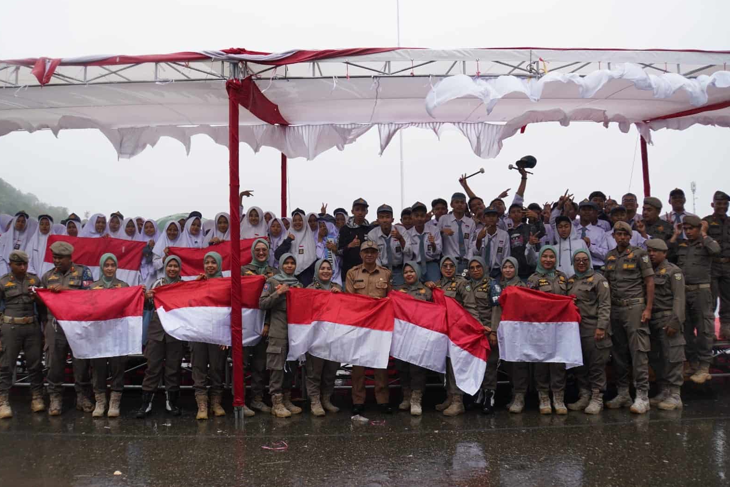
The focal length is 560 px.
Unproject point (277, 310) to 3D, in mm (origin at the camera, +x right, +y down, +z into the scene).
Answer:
(-1027, 781, 6633)

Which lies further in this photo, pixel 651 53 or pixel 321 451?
pixel 651 53

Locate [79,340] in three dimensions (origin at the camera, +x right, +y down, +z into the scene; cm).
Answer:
(-329, 111, 650)

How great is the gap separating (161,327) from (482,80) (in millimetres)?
4653

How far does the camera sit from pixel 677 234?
7.42 meters

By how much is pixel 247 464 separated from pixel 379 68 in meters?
4.94

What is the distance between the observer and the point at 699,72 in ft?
24.7

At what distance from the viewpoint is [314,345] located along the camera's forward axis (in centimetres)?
653

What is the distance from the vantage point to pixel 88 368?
6.83 metres

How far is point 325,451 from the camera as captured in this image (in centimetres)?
528

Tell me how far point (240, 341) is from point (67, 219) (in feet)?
15.4

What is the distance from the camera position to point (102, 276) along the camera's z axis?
22.7ft

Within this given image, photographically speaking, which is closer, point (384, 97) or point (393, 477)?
point (393, 477)

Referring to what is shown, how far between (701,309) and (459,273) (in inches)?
119

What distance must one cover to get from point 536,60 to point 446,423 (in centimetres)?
424

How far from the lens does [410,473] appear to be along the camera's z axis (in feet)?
15.5

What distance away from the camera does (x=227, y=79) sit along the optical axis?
6.60 m

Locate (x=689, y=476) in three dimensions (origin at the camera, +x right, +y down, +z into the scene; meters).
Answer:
(2.64, 1.90, 4.58)

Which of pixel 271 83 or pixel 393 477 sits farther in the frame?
pixel 271 83

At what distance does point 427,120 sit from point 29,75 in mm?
5689

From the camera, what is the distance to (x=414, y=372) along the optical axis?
665 cm

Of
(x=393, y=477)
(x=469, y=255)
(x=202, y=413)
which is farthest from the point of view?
(x=469, y=255)

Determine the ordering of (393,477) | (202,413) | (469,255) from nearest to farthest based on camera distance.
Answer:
(393,477)
(202,413)
(469,255)
